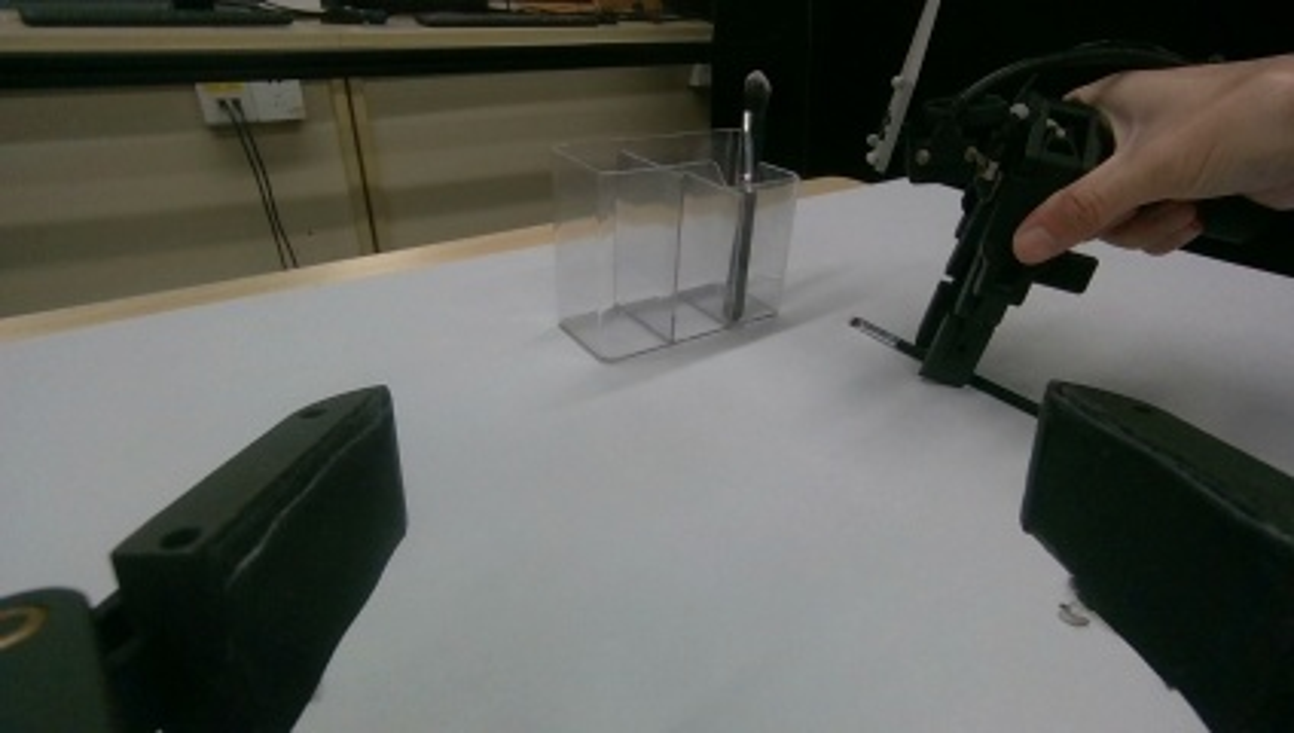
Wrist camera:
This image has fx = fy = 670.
Q: Could a parallel gripper set to 70 mm close around the box?
A) No
B) Yes
A: A) No
Q: Quick one: depth of the box?
A) 320 mm
B) 580 mm
A: A) 320 mm
